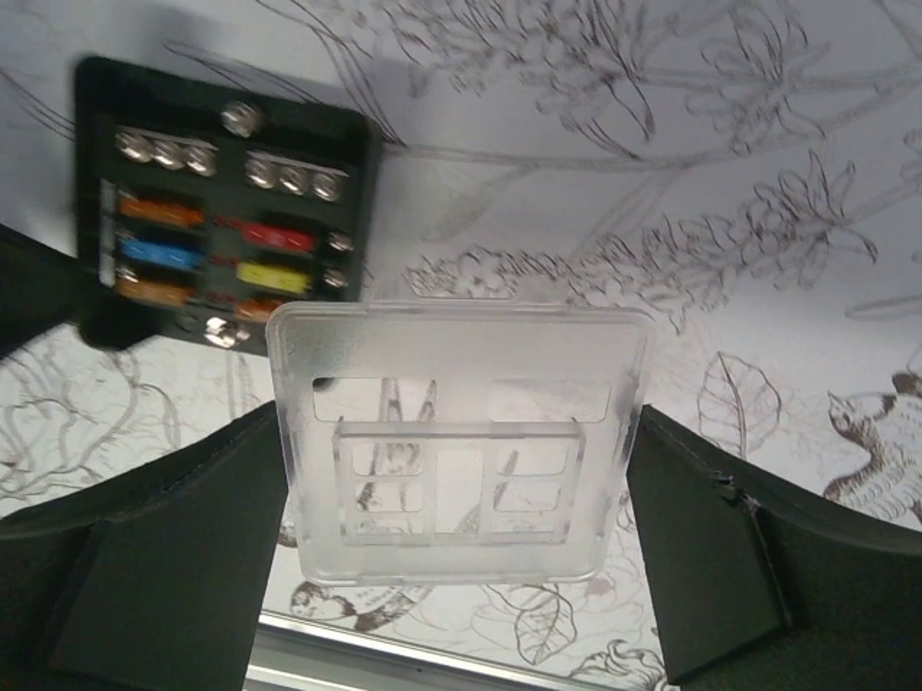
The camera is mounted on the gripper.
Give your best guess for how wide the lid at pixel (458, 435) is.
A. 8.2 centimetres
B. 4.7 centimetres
A
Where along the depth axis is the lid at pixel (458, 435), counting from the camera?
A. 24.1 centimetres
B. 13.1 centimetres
B
